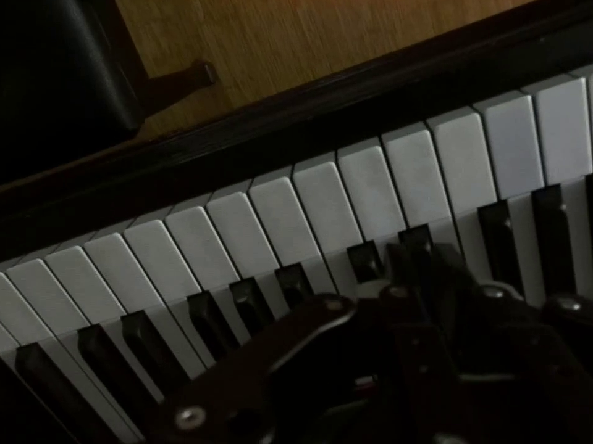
Could you estimate how far the padded bench near 30,74 is from the camera? (Unit: inches) No need to be exact. Leave out the unit.
Answer:
20
need distance the padded bench near 30,74 to the black keys near 294,282
(Unit: inches) No need to be exact. Leave out the unit.
Answer:
17
closest to cam between the black keys near 294,282 and the spot at 516,138?
Answer:
spot at 516,138
